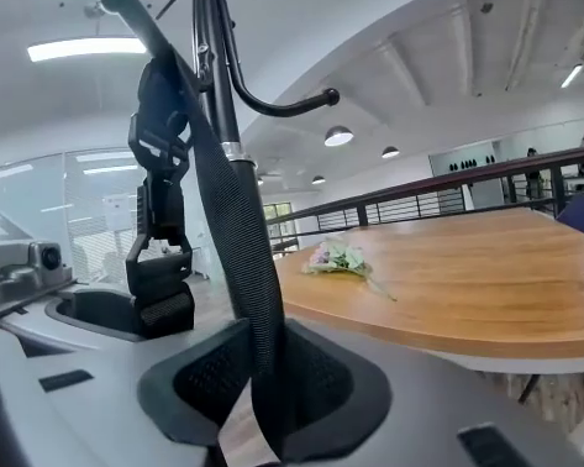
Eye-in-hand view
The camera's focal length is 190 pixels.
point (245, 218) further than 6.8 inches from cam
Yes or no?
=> no
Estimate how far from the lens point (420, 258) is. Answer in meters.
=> Around 0.407 meters.
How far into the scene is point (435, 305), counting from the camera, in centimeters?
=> I'd say 21.6 centimeters.
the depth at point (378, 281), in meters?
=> Roughly 0.348 meters.
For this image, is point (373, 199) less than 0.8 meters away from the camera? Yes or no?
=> no
